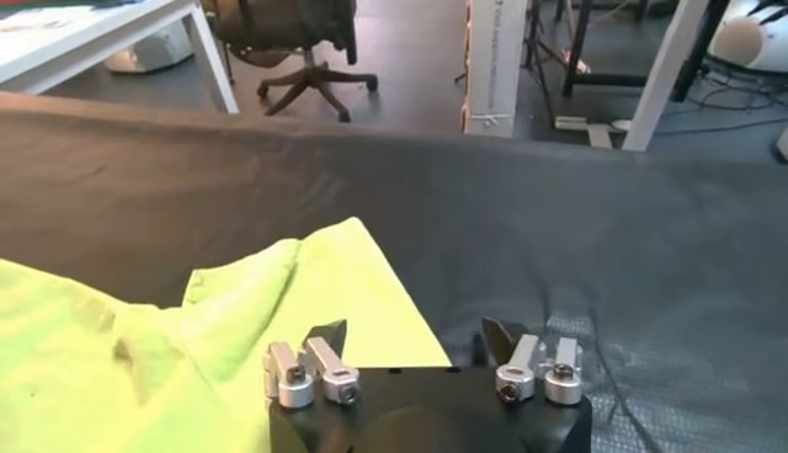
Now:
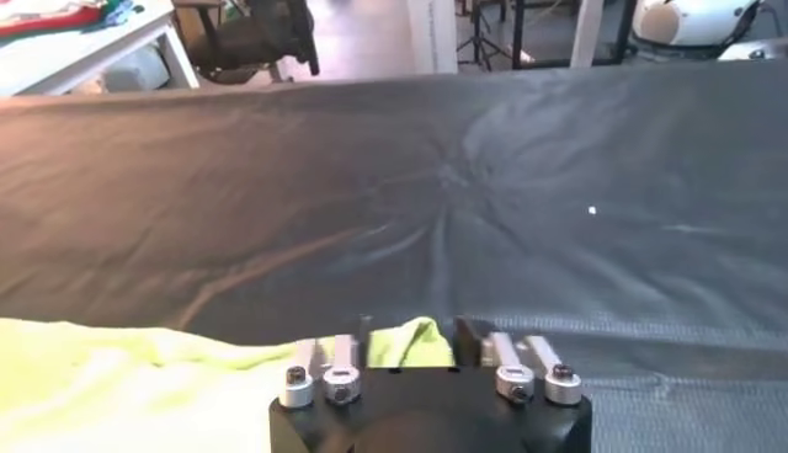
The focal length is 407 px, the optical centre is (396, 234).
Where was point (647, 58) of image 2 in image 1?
[719, 81]
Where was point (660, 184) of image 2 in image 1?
out of view
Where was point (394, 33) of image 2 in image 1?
[439, 23]
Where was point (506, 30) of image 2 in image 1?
[561, 30]
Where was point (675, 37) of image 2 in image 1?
[754, 60]
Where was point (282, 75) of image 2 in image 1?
[316, 61]
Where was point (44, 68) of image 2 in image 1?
[45, 50]
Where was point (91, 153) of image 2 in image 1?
[60, 201]
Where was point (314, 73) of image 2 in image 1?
[351, 62]
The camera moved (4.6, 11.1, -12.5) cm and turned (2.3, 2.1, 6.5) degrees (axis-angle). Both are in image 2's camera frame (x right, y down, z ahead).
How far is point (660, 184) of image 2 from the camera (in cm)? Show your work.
Match in image 1: out of view, so can't triangulate
Estimated depth ≈ 30.9 cm
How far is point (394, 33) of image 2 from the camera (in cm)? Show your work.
Match in image 1: (439, 23)
Lens distortion: small
Without the rotation = (439, 23) rotated by (-2.3, -2.1, -6.5) degrees = (401, 41)
Disparity in y = 41 − 33 = 8 px, too small to triangulate
Estimated depth ≈ 304.0 cm
